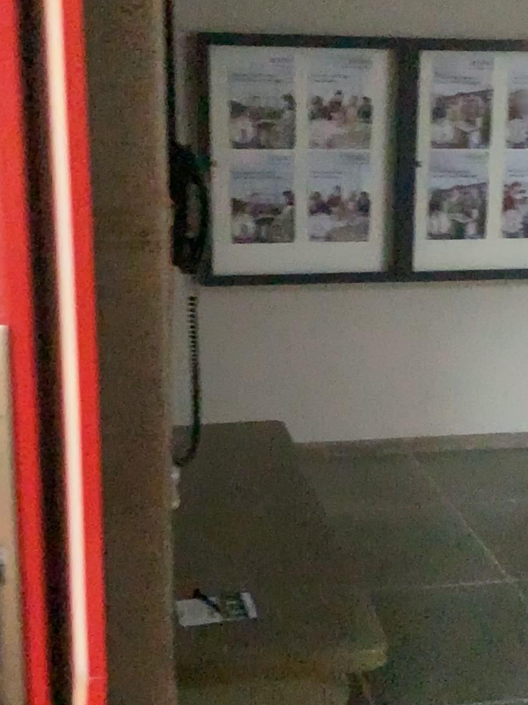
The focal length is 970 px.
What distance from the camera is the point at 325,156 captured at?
4458 mm

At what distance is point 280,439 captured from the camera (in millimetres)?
3783

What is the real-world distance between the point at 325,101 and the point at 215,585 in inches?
101

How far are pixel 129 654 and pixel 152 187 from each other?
0.56 meters

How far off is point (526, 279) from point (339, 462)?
1286 millimetres

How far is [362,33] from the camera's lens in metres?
4.34

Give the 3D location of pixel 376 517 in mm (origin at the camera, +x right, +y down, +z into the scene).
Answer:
(467, 685, 4065)

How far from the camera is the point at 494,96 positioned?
4.49 meters

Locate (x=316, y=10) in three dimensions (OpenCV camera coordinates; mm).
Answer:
(234, -1535, 4295)

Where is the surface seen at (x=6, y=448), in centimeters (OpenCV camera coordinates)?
(-13, 5, 49)

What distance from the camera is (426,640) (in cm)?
315

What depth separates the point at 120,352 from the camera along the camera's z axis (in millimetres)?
1087

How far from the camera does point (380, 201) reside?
14.9 ft

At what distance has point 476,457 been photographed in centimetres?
476

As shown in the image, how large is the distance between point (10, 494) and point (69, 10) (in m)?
0.32

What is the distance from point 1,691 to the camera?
540 mm

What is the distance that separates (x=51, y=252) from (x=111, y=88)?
18.3 inches

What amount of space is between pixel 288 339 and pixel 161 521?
3506mm
